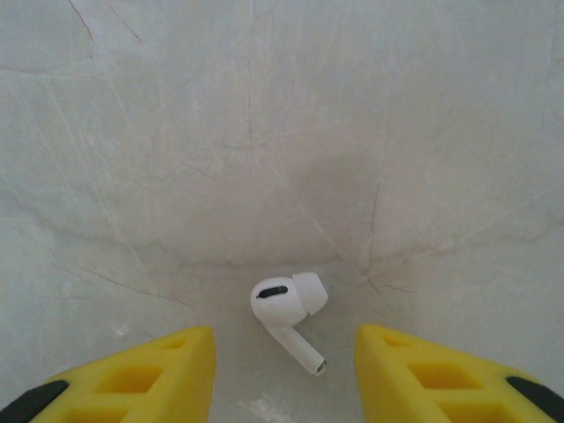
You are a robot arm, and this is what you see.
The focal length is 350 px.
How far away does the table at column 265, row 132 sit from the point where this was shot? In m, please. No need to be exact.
0.11

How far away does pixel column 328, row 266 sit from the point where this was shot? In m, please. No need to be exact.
0.11

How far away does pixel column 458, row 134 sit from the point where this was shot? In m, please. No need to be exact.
0.10

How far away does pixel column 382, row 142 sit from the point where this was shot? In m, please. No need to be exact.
0.11

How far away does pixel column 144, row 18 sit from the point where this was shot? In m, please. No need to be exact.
0.11

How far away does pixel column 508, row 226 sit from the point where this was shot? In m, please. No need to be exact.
0.10

